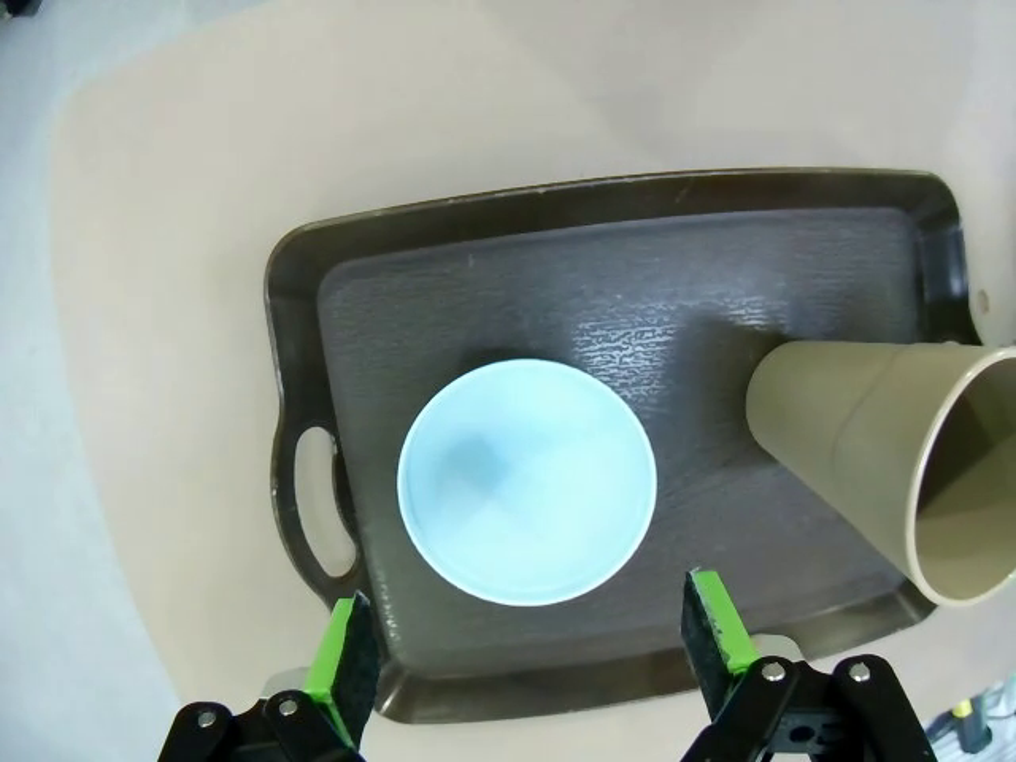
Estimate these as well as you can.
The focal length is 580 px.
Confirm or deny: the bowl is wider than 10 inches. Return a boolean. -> False
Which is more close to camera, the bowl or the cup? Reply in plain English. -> Of the bowl and the cup, the lower depth value goes to the cup.
